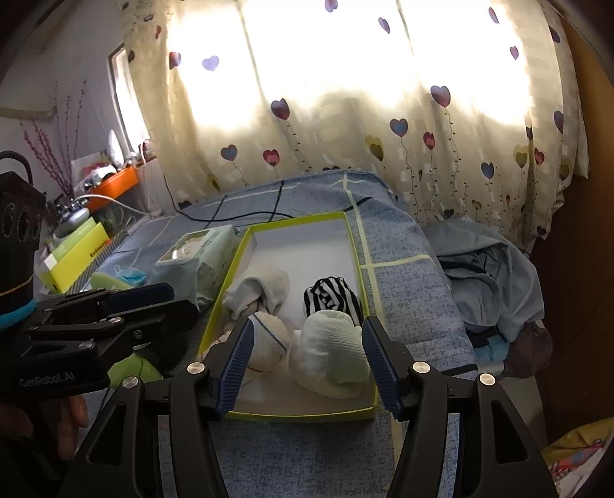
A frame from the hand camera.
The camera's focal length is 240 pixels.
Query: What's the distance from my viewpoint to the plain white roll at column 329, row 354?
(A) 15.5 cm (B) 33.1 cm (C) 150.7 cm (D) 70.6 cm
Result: (A) 15.5 cm
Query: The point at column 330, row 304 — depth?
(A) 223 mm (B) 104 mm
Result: (A) 223 mm
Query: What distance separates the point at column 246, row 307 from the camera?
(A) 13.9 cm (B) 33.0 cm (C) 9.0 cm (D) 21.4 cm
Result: (D) 21.4 cm
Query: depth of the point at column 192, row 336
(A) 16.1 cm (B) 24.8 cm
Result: (B) 24.8 cm
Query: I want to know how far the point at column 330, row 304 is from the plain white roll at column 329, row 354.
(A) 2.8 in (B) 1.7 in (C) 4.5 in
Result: (A) 2.8 in
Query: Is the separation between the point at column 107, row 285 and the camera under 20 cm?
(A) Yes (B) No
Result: (B) No
